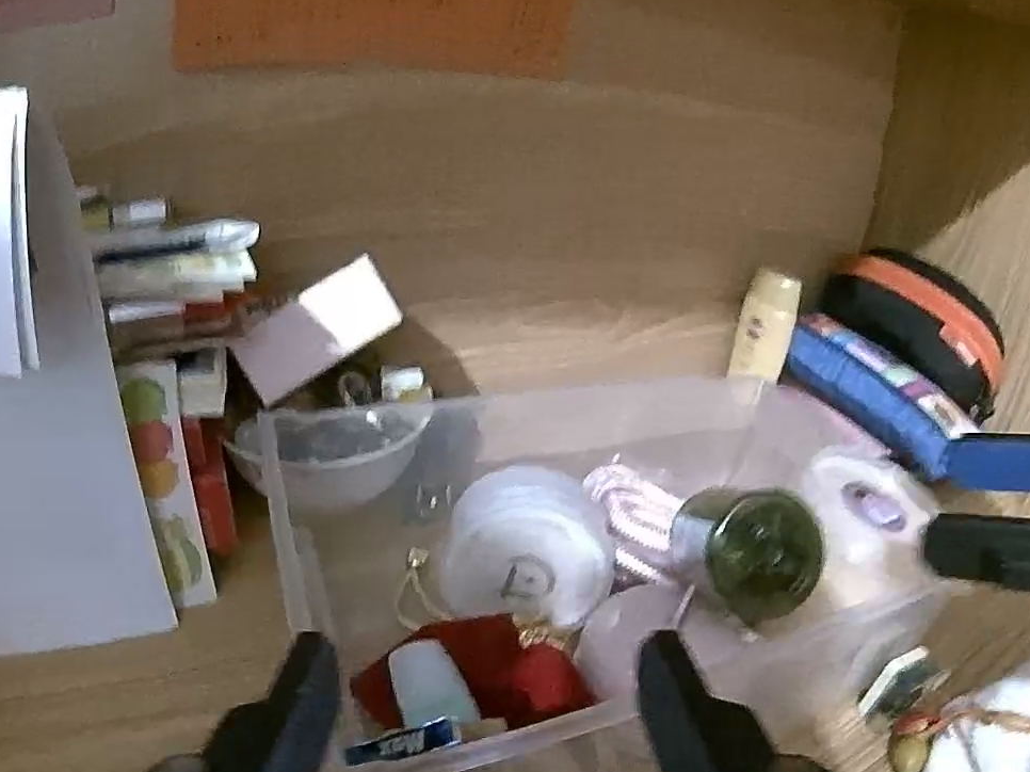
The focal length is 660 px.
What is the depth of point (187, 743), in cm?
19.9
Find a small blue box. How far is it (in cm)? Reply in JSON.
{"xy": [404, 740], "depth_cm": 13.4}
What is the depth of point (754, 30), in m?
0.330
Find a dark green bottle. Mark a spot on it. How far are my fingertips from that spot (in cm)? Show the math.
Where the fingertips would meet: at (498, 654), depth ≈ 13.1 cm
Dark green bottle: at (757, 553), depth ≈ 18.7 cm
Ahead = object depth - fingertip depth = 18.7 - 13.1 = 5.6 cm
Right of the fingertips ≈ 7.8 cm
Down from the fingertips ≈ -1.4 cm
Distance = sqrt(ahead^2 + right^2 + down^2) = sqrt(5.6^2 + 7.8^2 + (-1.4)^2) = 9.7 cm
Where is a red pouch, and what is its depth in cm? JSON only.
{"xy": [530, 679], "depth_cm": 20.7}
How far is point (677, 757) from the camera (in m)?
0.090
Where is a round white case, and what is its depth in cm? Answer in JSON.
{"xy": [520, 553], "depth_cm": 22.8}
